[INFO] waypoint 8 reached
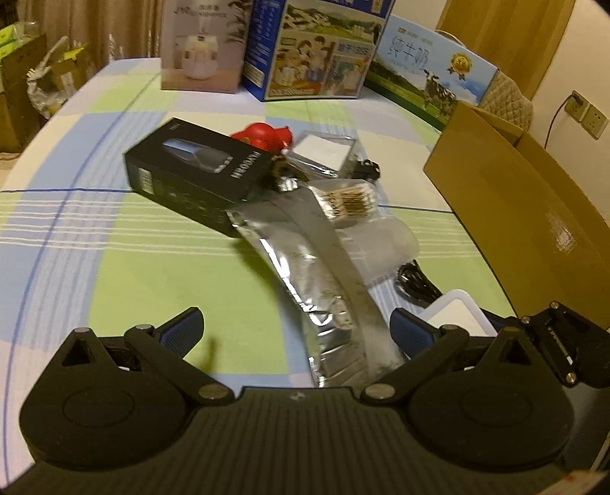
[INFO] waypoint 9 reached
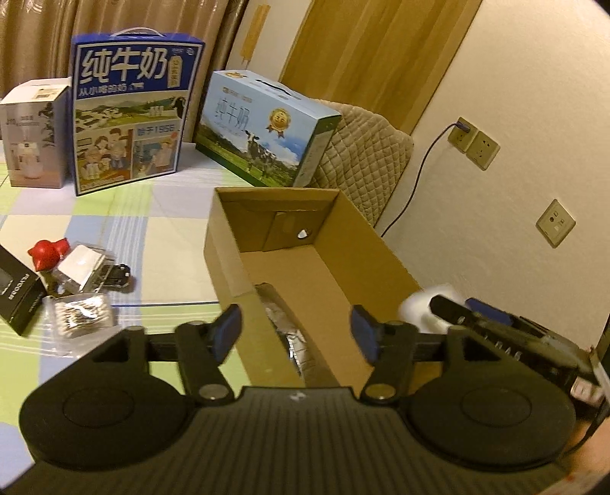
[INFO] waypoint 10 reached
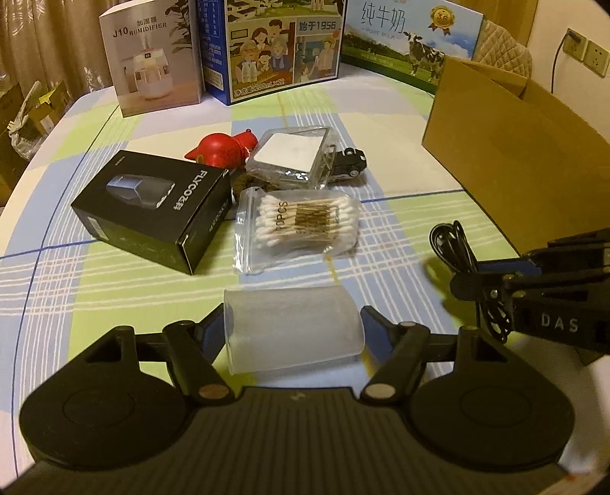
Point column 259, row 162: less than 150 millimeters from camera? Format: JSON {"estimate": false}
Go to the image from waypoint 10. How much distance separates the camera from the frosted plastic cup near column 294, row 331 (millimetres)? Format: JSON {"estimate_mm": 131}
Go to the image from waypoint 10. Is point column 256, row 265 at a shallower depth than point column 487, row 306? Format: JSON {"estimate": false}
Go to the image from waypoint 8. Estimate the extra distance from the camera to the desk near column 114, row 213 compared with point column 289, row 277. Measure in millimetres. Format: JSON {"estimate_mm": 58}
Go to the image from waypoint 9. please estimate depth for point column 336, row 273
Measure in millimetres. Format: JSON {"estimate_mm": 489}
